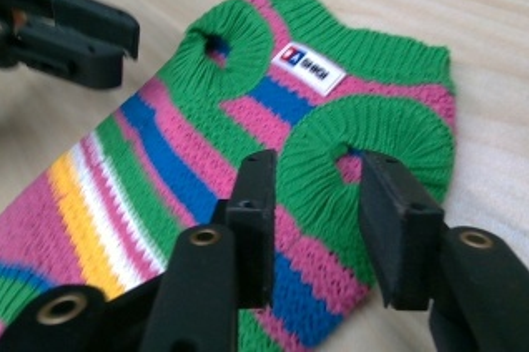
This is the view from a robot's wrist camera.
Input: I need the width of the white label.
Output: 1.4 cm
